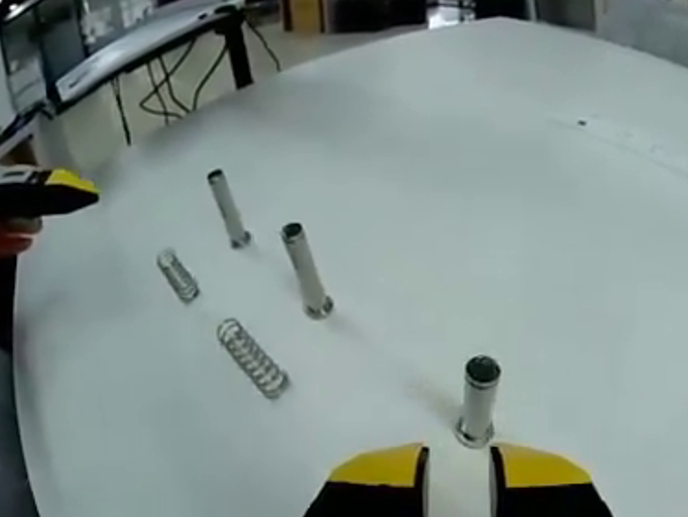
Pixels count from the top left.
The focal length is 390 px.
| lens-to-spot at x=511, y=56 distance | 55.9 centimetres |
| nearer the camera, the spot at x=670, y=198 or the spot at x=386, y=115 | the spot at x=670, y=198 |
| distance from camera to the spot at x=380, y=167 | 32.5 centimetres |
